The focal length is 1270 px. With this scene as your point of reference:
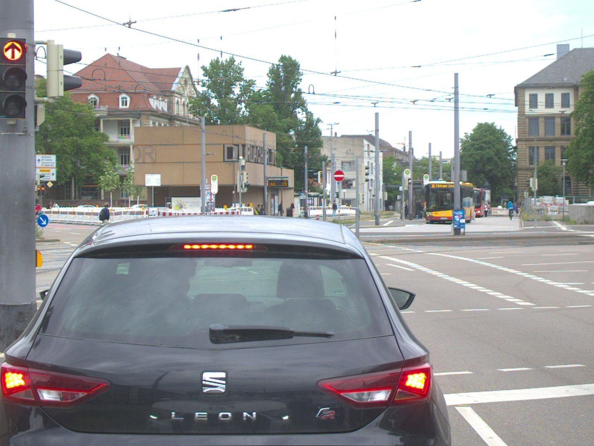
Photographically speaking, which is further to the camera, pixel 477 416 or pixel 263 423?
pixel 477 416

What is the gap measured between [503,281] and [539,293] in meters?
2.87

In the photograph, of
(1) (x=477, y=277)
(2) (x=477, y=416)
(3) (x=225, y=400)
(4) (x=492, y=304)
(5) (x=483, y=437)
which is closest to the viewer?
(3) (x=225, y=400)

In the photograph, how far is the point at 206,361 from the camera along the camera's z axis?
13.7 ft

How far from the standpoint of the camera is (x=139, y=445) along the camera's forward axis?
4170mm

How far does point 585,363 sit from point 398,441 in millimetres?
8913

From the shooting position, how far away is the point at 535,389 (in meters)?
10.9

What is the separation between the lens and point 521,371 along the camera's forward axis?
475 inches

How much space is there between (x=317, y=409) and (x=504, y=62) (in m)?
32.8

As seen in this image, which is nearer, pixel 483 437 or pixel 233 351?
pixel 233 351

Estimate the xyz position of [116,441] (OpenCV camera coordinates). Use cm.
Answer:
(-60, 72, 422)

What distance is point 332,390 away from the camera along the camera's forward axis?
13.9 feet

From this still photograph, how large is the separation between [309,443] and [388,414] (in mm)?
297

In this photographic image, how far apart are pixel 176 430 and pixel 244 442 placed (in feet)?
0.80

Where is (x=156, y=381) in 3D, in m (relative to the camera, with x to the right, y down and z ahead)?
(-0.46, 0.52, 4.19)

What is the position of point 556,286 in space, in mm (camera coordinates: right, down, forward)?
(5057, 1232, 24850)

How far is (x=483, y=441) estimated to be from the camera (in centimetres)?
829

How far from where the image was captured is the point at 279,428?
4.23 metres

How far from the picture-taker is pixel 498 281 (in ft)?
85.0

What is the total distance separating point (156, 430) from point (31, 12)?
30.9 feet

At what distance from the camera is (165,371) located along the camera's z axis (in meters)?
4.24

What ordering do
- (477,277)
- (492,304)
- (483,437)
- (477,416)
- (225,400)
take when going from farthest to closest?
(477,277) → (492,304) → (477,416) → (483,437) → (225,400)
